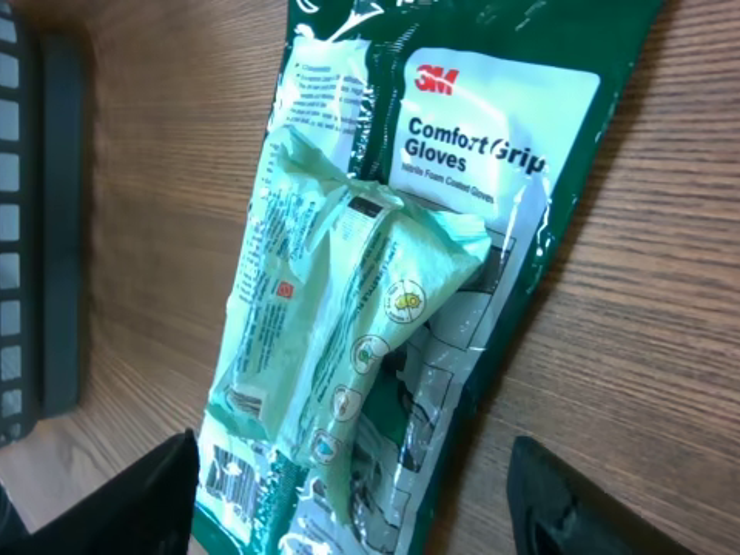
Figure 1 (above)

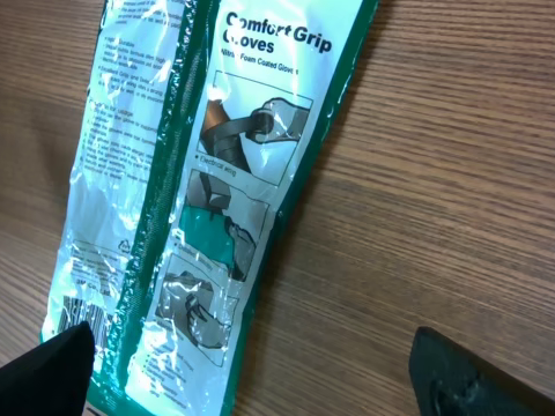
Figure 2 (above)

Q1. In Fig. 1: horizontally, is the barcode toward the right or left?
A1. left

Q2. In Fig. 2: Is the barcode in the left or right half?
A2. left

